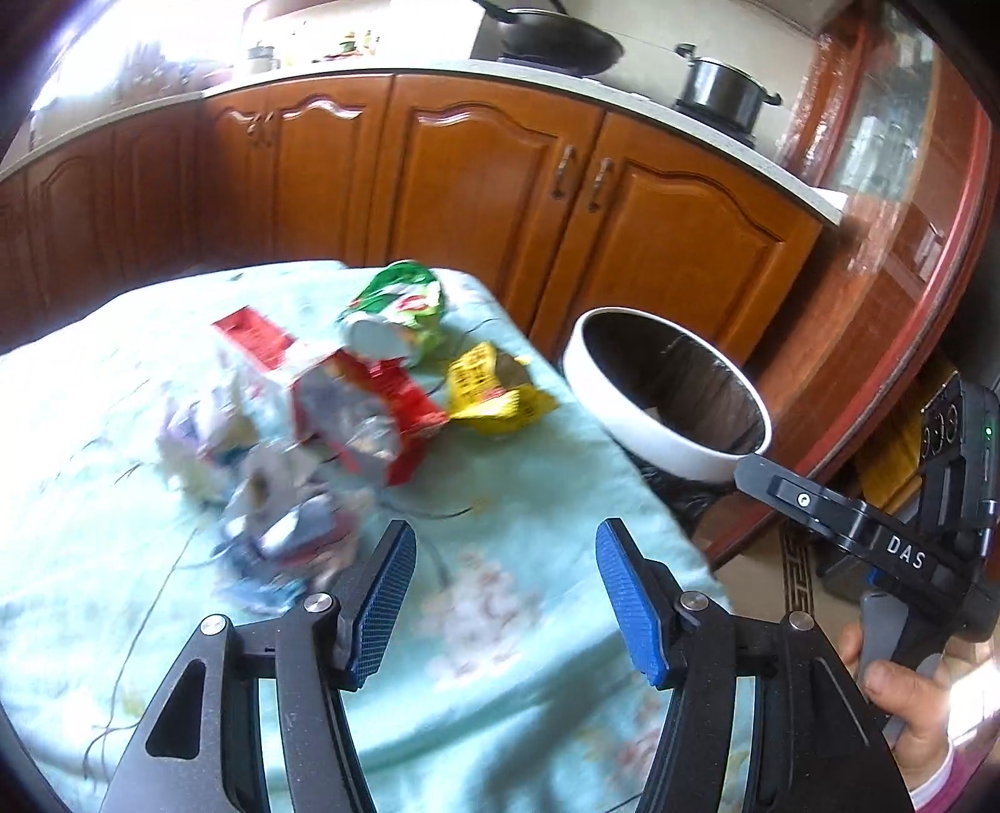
Prompt: Does the yellow wrapper at <491, 391> fit in 7 cm of space side to side? Reply YES or NO.
Response: YES

Prompt: which of the light blue flowered cloth at <505, 698> and the yellow wrapper at <491, 391> does the camera see from farther away
Response: the yellow wrapper

Prompt: Estimate the distance from the camera to the green packet at <394, 320>. I need it in centimetres.
Response: 25.0 cm

